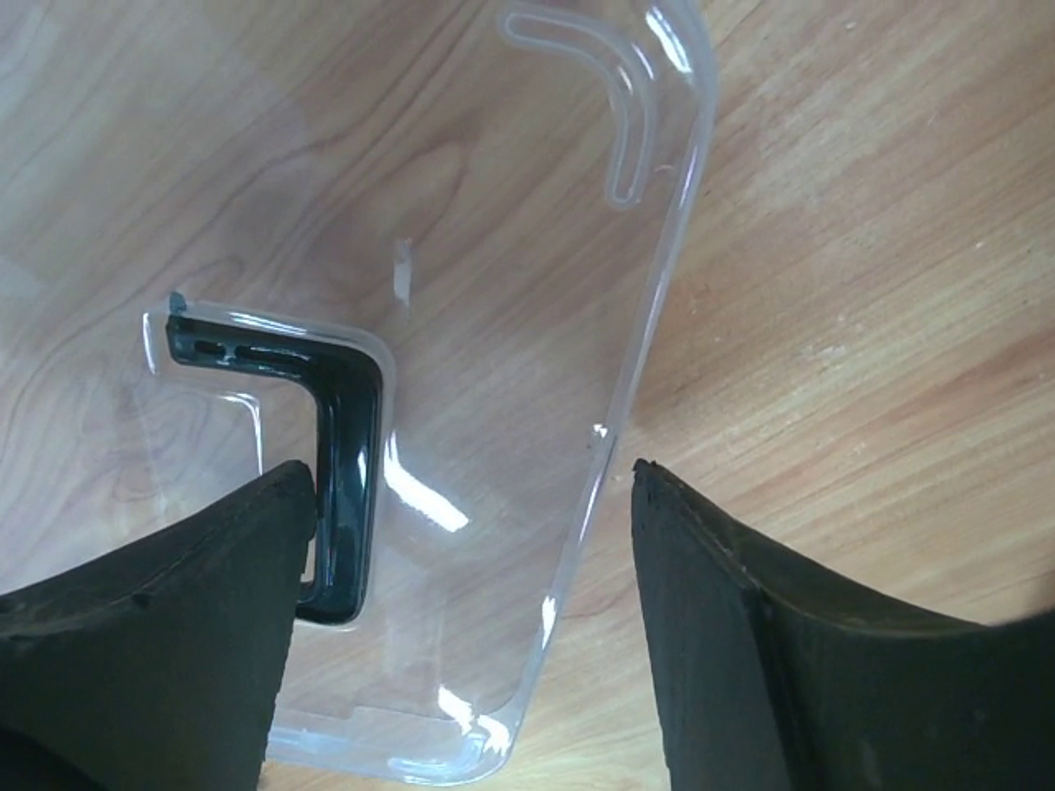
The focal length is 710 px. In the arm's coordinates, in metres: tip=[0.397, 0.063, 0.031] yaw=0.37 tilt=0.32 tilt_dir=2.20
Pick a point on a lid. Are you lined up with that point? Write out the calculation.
Lid: pixel (137, 190)
Where the gripper would land: (473, 431)
Error right in the image ~ -0.064 m
Error up in the image ~ 0.056 m
Image right, in the arm's axes = (cos(yaw), sin(yaw)) = (cos(0.37), sin(0.37)) = (0.932, 0.362)
Image up, in the arm's axes = (-sin(yaw), cos(yaw)) = (-0.362, 0.932)
Move = error right * image right + error up * image up = -0.064 * (0.932, 0.362) + 0.056 * (-0.362, 0.932) = (-0.080, 0.029) m
Goal = tip + move = (0.397, 0.063) + (-0.080, 0.029) = (0.317, 0.092) m
Distance to move = sqrt((-0.080)**2 + 0.029**2) = 0.085 m
Lined up (within 0.02 m)? 0.085 >= 0.02, so no
